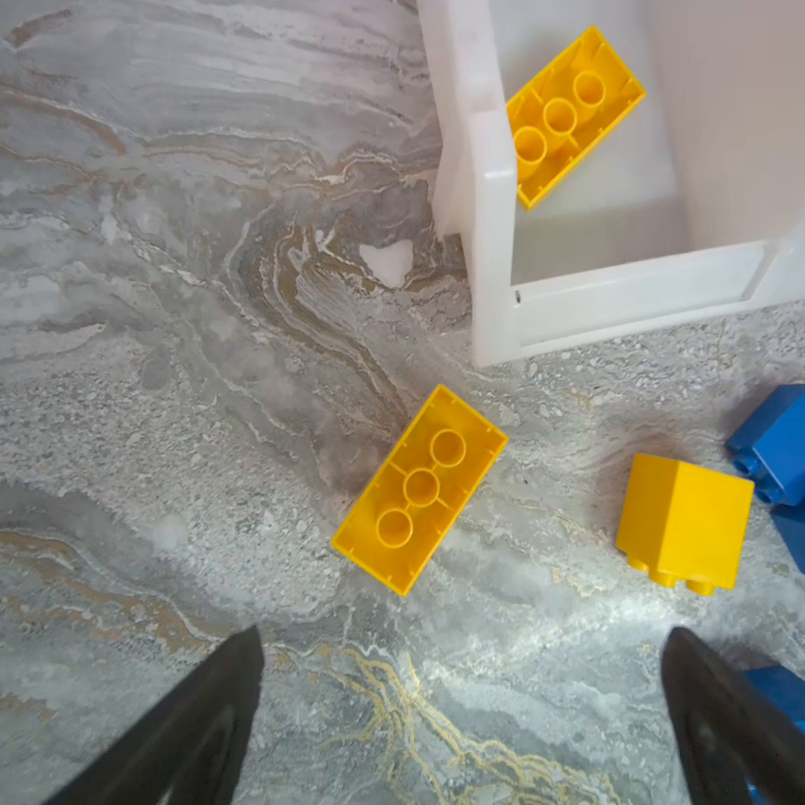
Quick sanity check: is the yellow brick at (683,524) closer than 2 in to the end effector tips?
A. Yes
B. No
B

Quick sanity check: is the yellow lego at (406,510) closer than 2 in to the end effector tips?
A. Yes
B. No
B

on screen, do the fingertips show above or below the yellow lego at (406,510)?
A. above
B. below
B

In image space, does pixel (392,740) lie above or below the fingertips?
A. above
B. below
B

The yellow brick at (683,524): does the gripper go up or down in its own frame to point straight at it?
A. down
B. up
A

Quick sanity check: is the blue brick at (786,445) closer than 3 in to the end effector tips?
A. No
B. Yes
A

